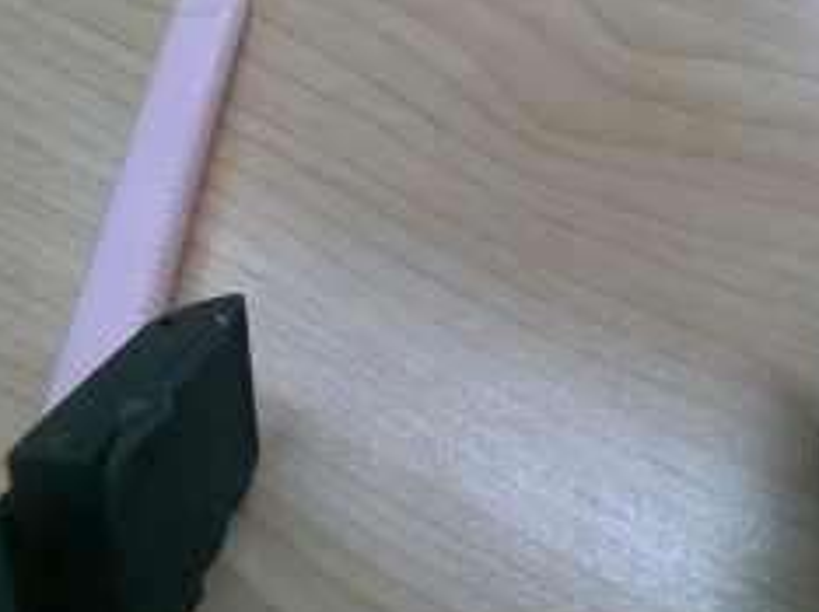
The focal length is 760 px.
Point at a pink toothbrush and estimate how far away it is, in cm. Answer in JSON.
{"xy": [134, 267], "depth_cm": 11.4}
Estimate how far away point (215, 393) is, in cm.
7.9
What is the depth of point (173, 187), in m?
0.120
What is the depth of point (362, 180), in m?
0.127
